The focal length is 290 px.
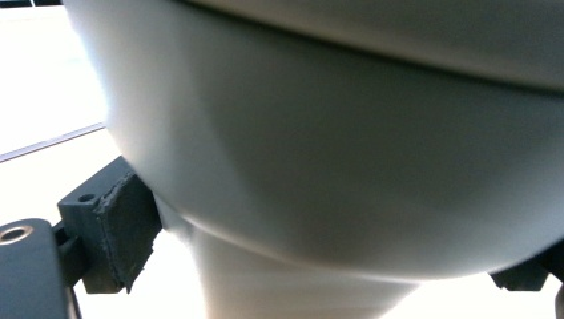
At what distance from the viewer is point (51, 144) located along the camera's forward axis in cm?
18.5

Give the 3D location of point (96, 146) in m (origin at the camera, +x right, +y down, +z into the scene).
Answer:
(-0.124, -0.008, 0.193)

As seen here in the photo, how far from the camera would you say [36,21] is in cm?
31.3

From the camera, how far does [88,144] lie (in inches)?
7.61

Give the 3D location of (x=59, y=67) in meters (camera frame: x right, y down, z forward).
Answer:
(-0.187, -0.078, 0.240)

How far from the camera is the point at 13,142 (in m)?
0.168

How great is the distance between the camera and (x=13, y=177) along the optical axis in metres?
0.163

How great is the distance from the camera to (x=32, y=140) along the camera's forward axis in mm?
174

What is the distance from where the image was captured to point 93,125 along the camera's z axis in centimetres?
19.9

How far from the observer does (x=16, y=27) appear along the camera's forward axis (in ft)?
0.970

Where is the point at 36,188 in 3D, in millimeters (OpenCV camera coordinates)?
(-137, 16, 161)

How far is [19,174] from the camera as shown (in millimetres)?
165
